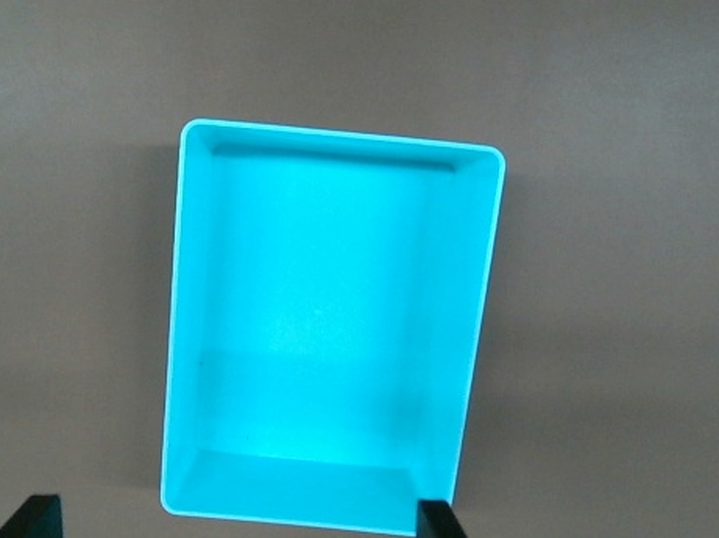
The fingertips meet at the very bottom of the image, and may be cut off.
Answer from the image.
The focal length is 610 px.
How far would my fingertips travel in a straight line to get to the turquoise bin @ (334, 250)?
(A) 100.9 cm
(B) 159.1 cm
(C) 63.9 cm
(D) 40.5 cm
D
